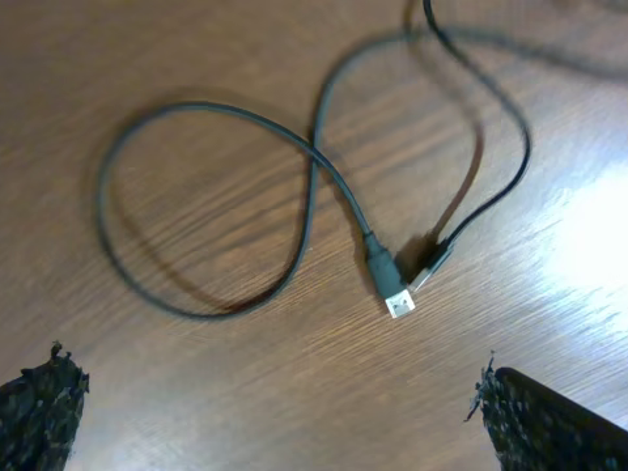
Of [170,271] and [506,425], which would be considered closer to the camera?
[506,425]

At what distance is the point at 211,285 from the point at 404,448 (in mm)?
153

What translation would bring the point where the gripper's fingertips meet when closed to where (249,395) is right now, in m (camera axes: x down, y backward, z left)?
(0.059, -0.149, 0.032)

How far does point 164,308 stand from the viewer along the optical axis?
0.758ft

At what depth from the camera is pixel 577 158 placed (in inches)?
9.43

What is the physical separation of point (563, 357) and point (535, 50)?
17.6 cm

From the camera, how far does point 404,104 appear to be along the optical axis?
0.740 ft

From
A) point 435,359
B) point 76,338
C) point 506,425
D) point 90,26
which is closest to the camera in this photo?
point 506,425

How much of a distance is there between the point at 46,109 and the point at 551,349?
311mm

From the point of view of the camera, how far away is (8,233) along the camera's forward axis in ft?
0.71

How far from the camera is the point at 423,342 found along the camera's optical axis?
249 mm

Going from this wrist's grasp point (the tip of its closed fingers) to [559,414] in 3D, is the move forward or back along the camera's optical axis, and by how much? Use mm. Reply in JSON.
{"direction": "back", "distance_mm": 19}

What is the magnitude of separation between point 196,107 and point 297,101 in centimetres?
5.2

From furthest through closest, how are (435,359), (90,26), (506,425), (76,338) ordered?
(435,359) > (76,338) > (90,26) > (506,425)

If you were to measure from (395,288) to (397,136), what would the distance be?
82 mm

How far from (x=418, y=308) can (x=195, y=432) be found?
148mm

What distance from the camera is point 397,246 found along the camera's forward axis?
0.781ft

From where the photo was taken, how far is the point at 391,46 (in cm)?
22.0

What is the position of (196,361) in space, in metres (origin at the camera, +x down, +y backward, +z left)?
(0.072, -0.238, 0.067)

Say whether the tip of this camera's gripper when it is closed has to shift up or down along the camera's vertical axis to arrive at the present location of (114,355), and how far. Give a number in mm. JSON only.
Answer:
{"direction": "down", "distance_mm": 34}

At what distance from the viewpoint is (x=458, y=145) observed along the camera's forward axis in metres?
0.23

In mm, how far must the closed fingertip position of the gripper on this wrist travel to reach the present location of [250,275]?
141

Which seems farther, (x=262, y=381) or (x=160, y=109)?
(x=262, y=381)

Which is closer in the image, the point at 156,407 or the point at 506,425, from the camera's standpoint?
the point at 506,425

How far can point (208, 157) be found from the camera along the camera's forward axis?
0.722ft

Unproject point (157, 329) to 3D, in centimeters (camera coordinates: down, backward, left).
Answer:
(5.2, -23.3, 8.8)

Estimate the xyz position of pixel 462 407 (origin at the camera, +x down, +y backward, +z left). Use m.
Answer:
(0.103, -0.258, -0.089)
